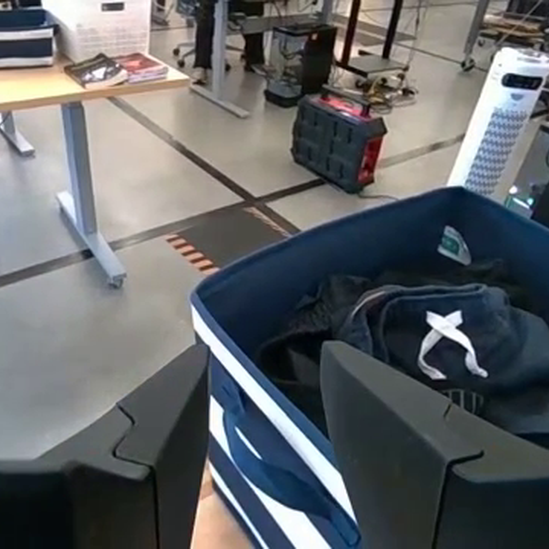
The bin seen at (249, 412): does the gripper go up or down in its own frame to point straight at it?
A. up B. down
B.
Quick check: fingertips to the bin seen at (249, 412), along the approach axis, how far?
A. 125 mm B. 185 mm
B.
